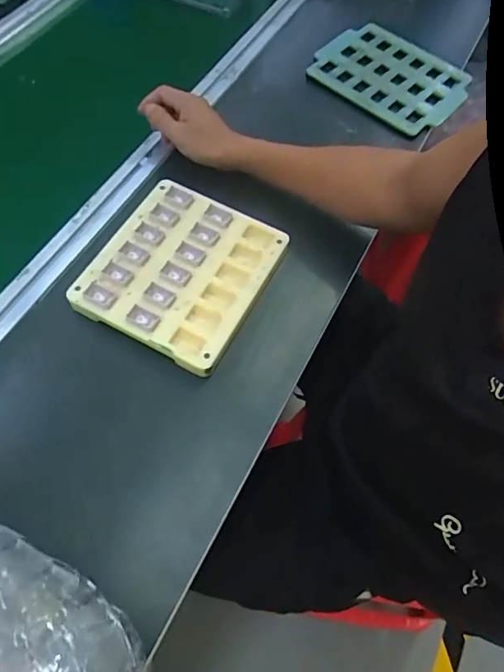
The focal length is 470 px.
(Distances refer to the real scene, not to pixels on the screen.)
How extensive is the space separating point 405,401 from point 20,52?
0.816m

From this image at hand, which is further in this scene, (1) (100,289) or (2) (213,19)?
(2) (213,19)

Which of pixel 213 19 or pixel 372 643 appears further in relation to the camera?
pixel 372 643

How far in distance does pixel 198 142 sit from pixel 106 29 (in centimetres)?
46.6

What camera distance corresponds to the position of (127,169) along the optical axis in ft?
2.045

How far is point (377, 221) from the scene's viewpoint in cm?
53.6

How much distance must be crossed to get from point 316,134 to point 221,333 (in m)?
0.376

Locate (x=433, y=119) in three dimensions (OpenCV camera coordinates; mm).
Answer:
(269, -321, 693)

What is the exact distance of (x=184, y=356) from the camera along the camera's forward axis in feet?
1.596

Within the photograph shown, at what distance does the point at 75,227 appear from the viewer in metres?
0.577

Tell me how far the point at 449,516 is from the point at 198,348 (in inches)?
11.32

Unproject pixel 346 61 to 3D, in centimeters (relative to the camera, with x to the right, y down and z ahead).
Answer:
(15.1, -43.7, 74.4)

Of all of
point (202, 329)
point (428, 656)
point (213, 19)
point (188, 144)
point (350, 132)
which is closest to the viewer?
point (202, 329)

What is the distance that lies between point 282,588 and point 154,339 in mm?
303

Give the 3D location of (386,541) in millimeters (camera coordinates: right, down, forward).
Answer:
(142, 218, 500)

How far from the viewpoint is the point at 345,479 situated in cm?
53.4

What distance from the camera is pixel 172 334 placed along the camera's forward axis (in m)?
0.498

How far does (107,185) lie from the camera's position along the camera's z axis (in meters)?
0.609

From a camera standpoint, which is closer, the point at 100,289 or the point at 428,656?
the point at 100,289

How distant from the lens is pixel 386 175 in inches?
19.36

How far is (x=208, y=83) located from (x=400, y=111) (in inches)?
11.51

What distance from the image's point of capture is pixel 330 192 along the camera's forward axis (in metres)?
0.539

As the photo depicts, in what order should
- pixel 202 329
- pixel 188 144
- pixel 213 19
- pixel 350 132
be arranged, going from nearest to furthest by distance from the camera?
pixel 202 329, pixel 188 144, pixel 350 132, pixel 213 19
